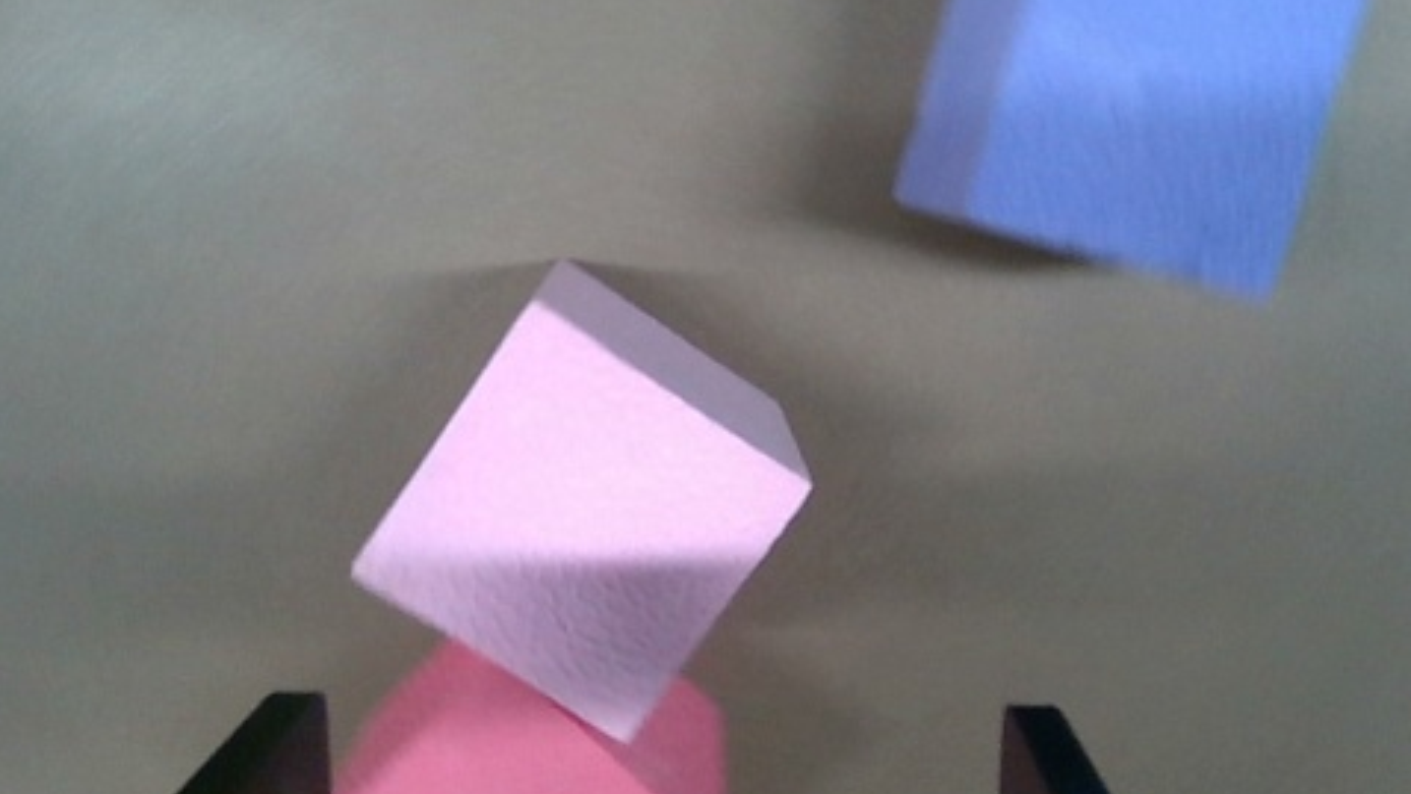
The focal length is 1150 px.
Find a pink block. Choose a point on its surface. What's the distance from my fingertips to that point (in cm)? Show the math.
Where the fingertips would meet: at (666, 763), depth ~ 16.4 cm
Pink block: at (606, 482), depth ~ 20.2 cm
Forward = object depth - fingertip depth = 20.2 - 16.4 = 3.8 cm
Right of the fingertips ~ -1.3 cm
Down from the fingertips ~ -3.6 cm
Straight-line distance = sqrt(forward**2 + right**2 + down**2) = sqrt(3.8**2 + (-1.3)**2 + (-3.6)**2) = 5.4 cm
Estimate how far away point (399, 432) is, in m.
0.260
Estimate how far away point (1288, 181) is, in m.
0.199
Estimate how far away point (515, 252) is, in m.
0.254
